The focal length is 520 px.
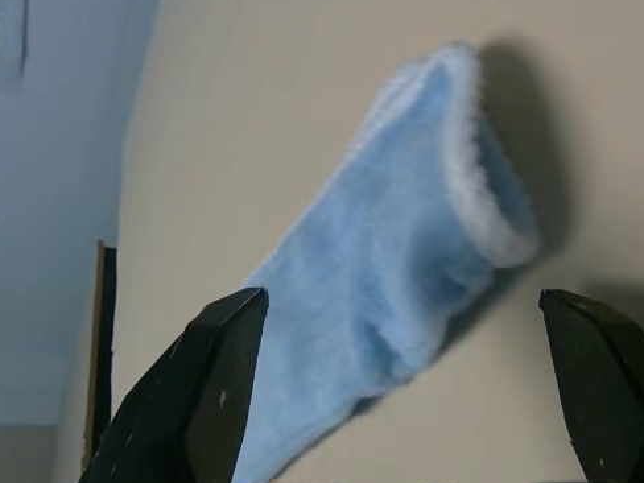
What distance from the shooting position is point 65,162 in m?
1.67

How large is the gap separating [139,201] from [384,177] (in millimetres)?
808

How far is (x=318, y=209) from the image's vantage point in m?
0.25

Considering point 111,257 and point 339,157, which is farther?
point 111,257

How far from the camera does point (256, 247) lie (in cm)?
35.5

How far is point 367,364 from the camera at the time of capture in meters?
0.19

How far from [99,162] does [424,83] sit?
66.57 inches

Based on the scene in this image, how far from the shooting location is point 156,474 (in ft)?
0.24

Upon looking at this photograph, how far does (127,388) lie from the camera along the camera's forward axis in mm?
737

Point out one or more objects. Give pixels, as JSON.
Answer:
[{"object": "towel", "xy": [393, 254]}]

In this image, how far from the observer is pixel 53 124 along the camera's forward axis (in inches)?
62.11

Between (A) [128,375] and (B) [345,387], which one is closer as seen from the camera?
(B) [345,387]

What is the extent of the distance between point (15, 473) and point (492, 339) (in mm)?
2582

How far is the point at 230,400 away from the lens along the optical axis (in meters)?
0.10

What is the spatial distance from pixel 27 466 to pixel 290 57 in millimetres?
2448

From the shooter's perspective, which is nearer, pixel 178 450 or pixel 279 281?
pixel 178 450

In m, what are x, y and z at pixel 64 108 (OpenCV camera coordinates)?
(-0.747, -0.384, 1.548)

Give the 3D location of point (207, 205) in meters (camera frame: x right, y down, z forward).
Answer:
(-0.107, -0.034, 0.498)
